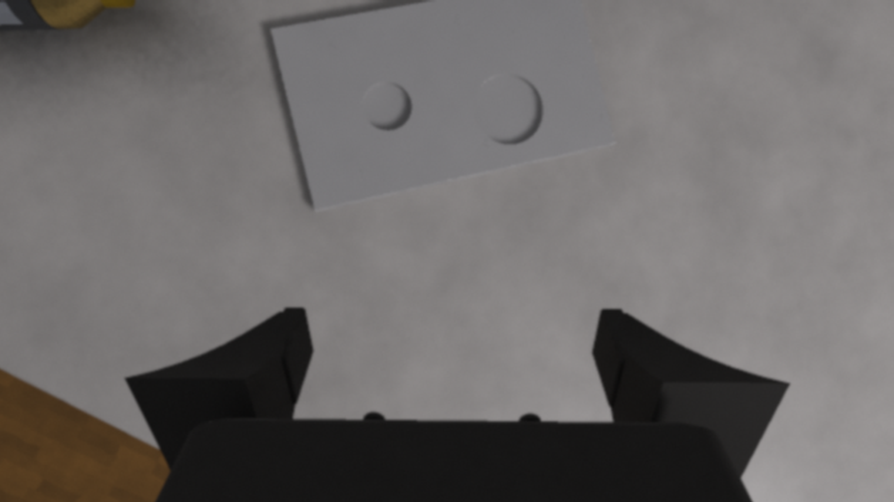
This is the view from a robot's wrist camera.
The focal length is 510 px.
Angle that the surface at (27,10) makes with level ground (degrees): 64°
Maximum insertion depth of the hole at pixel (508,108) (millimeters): 5 mm
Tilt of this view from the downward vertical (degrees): 9°
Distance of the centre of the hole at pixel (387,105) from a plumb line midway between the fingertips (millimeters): 131 mm
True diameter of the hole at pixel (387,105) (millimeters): 34 mm
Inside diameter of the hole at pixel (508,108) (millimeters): 50 mm
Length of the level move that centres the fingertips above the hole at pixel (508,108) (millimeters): 149 mm
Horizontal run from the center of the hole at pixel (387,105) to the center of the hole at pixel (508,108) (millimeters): 84 mm
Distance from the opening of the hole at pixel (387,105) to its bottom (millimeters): 6 mm
